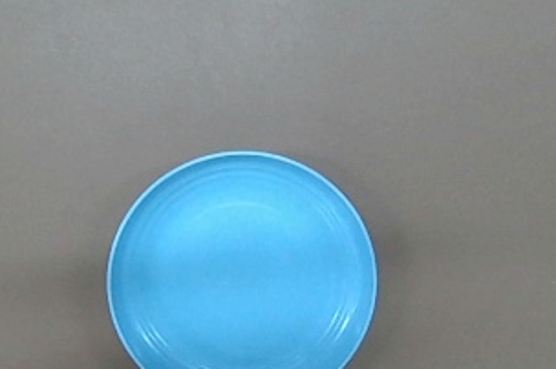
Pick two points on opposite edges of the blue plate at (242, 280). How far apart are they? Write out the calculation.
Real size ≈ 19.6 cm
Edge pixels: (108, 281), (375, 281)
Size in the image = 375 - 108 = 267 px
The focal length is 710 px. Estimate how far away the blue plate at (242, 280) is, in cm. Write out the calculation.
Distance = focal length × real size / size in the image = 710 × 19.6 / 267 = 52.1 cm
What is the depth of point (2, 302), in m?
0.548
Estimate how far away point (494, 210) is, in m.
0.530
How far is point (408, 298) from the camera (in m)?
0.545
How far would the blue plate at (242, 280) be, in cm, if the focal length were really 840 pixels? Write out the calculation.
Distance = focal length × real size / size in the image = 840 × 19.6 / 267 = 61.7 cm
